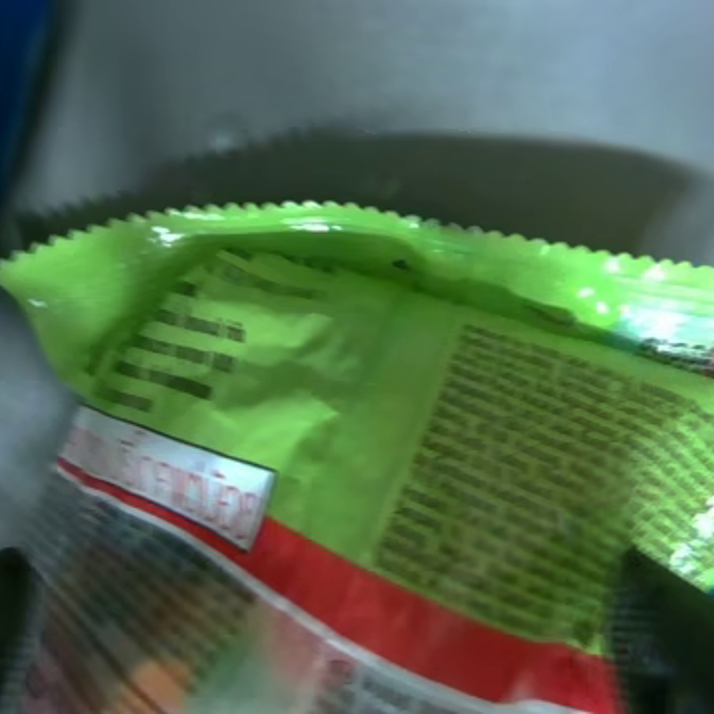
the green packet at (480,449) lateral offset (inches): right 0.9
